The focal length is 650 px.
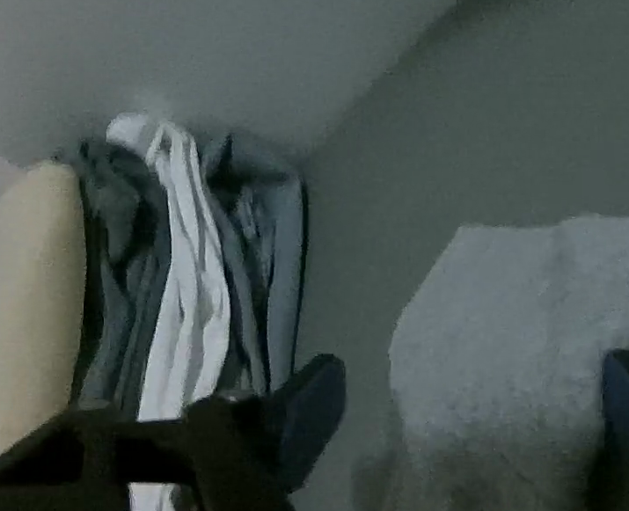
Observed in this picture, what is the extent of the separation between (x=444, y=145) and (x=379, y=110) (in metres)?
0.10

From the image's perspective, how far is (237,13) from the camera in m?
0.35

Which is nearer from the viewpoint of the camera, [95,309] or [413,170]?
[413,170]

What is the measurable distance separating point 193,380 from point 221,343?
2.9cm

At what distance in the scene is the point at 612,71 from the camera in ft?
0.60

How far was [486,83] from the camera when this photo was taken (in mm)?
263

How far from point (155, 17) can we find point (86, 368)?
0.674 feet

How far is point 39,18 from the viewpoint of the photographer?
370 millimetres

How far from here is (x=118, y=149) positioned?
399 millimetres

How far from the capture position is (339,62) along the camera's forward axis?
0.38 meters

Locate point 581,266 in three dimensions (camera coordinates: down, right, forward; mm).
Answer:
(4, 74, 174)

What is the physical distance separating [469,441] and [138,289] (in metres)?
0.25

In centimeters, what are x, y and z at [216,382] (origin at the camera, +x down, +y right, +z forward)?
(7.3, -5.9, 37.7)

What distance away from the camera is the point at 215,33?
1.210 feet

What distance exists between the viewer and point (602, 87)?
18.7cm

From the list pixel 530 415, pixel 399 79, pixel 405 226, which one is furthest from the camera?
pixel 399 79

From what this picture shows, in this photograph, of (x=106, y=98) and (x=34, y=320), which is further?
(x=106, y=98)

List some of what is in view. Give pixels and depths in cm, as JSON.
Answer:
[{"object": "white folded cloth", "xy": [525, 324], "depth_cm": 19.0}]
